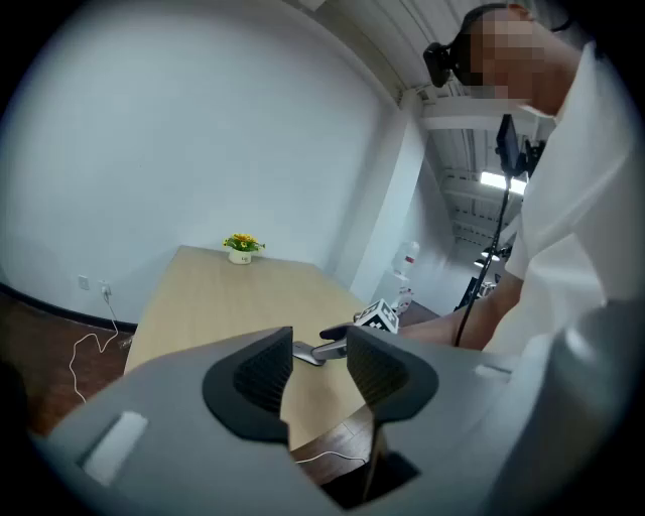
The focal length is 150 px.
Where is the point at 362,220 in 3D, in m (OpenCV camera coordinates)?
(0.361, -0.344, 1.368)

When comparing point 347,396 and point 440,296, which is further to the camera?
point 440,296

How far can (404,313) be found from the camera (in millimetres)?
3337

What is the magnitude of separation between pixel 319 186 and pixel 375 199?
0.526 meters

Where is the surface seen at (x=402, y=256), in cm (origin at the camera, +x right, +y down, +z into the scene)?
(104.4, -0.9, 187.6)

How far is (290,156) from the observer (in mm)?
882

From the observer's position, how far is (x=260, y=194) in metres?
0.880

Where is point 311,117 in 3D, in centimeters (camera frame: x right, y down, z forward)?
(-8.0, -96.6, 82.9)

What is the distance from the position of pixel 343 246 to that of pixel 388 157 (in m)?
0.939

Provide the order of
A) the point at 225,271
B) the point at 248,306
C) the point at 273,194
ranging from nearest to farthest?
the point at 248,306 < the point at 225,271 < the point at 273,194

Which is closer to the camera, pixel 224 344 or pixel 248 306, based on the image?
pixel 224 344

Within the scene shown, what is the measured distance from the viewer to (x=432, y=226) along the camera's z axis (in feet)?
8.915

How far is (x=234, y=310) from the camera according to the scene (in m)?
0.461

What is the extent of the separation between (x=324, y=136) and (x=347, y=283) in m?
1.260

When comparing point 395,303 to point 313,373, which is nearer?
point 313,373

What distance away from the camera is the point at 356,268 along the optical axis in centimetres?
138.5

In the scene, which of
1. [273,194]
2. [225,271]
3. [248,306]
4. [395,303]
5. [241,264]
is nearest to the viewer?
[248,306]

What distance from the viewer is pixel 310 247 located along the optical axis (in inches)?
49.31

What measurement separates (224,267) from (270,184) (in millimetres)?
577

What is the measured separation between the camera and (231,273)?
670mm

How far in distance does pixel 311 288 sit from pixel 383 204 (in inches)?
37.19

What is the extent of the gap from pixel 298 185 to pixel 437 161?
2.582 metres

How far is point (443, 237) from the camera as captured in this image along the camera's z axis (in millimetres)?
3360
